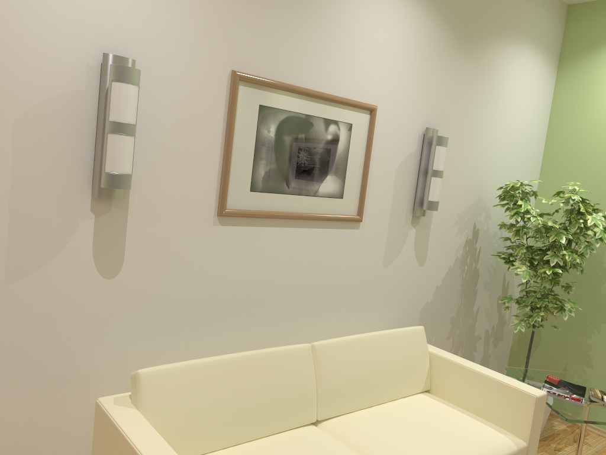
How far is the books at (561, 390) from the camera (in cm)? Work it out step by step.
Endpoints: (543, 382), (584, 396)
Real span ≈ 26.0 cm
Span in the image = √((584 - 543)² + (396 - 382)²) = 43 px
Focal length ≈ 520 px
Distance = focal length · real span / span in the image = 520 · 26.0 / 43 = 314.4 cm
